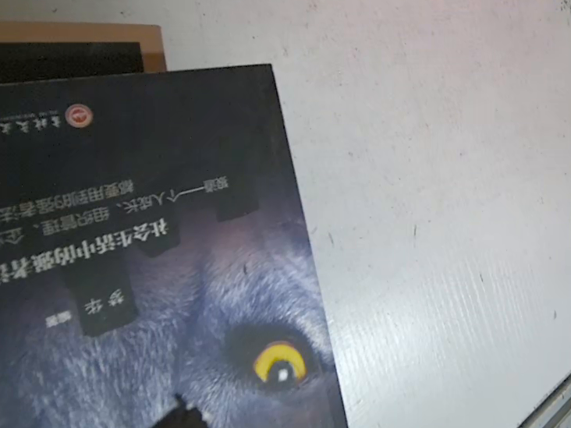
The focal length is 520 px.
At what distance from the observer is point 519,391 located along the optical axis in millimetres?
377

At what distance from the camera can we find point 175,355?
0.614ft

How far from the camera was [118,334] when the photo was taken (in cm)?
18.2

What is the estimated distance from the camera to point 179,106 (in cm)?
18.7

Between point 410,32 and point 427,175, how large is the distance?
0.308ft

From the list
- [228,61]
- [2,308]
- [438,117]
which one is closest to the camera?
[2,308]

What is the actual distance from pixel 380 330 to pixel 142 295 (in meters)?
0.18

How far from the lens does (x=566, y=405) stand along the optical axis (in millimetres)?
399

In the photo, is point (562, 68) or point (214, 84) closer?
point (214, 84)

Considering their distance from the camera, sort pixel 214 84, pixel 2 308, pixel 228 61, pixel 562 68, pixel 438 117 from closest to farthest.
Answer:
1. pixel 2 308
2. pixel 214 84
3. pixel 228 61
4. pixel 438 117
5. pixel 562 68

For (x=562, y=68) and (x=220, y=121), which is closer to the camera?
(x=220, y=121)

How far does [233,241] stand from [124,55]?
0.07 m

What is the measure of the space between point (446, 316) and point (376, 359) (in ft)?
0.19

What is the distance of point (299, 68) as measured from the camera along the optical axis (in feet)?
1.03

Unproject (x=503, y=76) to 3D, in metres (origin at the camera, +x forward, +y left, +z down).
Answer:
(0.377, -0.168, -0.101)

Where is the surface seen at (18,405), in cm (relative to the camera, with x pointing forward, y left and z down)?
(17.2, 6.3, 4.4)

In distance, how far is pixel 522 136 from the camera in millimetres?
385

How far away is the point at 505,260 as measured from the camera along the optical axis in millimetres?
375

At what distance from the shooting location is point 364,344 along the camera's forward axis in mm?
329

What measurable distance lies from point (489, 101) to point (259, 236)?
251 mm

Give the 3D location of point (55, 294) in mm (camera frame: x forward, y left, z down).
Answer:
(175, 57, 19)

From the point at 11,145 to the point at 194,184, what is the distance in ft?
0.15
